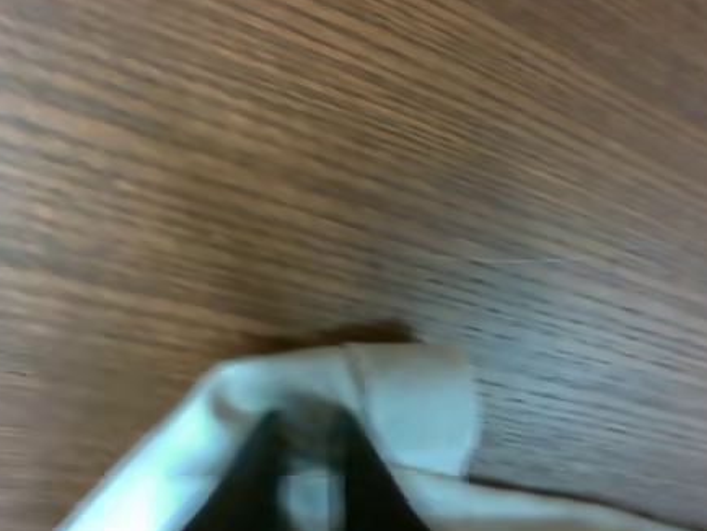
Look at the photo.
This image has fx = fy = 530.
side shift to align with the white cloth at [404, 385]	1.9 centimetres to the right
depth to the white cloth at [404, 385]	10.8 centimetres
